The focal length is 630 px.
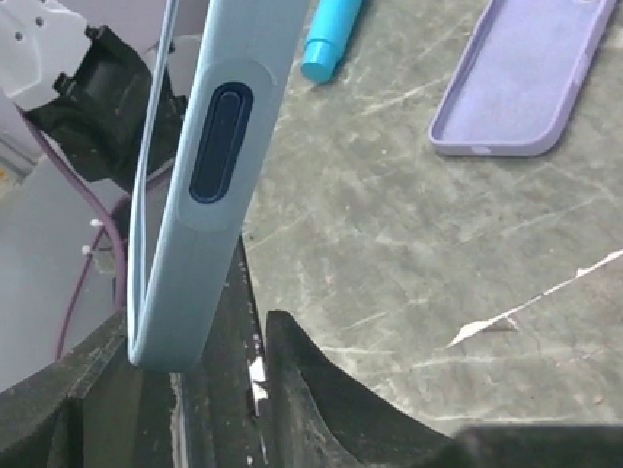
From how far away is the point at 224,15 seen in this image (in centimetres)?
7.5

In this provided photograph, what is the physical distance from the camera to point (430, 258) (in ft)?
1.162

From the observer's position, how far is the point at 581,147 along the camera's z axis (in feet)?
1.114

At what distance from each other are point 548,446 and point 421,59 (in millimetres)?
440

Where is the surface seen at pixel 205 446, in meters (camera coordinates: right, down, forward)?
(-0.063, 0.125, 0.364)

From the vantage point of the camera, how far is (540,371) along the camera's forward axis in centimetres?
28.7

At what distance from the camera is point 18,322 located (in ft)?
1.906

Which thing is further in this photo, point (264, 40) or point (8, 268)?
point (8, 268)

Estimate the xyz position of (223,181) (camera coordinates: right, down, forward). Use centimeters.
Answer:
(-1.2, -0.7, 8.7)

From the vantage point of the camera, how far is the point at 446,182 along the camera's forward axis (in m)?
0.377

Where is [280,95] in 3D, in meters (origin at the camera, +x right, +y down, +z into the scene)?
(-0.004, -0.018, 0.082)

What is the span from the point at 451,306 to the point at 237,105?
10.47 inches

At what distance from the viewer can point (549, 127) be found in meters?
0.343

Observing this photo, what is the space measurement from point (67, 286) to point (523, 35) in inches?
16.66

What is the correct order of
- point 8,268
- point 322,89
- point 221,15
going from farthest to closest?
1. point 8,268
2. point 322,89
3. point 221,15

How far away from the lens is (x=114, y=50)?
1.446ft

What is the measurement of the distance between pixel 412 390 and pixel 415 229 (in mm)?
96

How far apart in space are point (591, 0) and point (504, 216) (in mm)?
144

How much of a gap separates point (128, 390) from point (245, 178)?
52mm

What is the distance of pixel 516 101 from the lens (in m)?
0.375

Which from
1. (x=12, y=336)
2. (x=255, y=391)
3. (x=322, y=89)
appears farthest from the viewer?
(x=12, y=336)

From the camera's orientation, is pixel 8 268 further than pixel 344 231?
Yes

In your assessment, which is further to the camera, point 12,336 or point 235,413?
point 12,336
